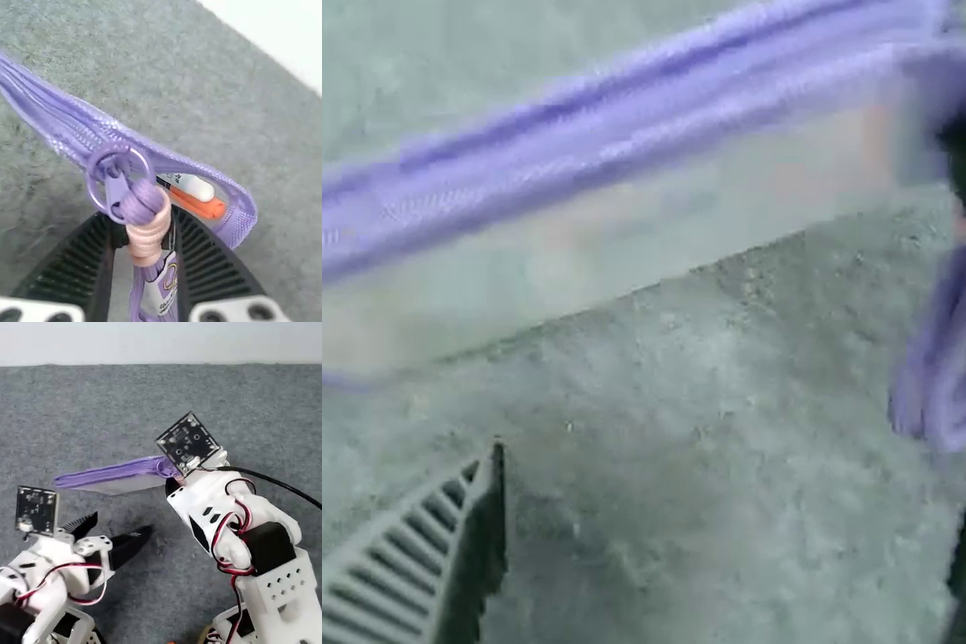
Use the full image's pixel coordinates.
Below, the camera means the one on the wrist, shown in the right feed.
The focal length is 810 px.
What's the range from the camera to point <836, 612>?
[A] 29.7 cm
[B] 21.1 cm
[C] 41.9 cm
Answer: [A]
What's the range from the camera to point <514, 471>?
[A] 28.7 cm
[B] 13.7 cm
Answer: [A]
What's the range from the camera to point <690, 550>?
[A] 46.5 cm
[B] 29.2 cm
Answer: [B]
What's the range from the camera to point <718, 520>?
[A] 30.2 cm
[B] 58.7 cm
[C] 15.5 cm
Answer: [A]
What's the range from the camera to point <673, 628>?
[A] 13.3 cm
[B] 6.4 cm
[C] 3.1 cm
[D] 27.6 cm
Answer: [D]
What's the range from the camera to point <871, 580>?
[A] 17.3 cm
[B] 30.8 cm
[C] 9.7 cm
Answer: [B]
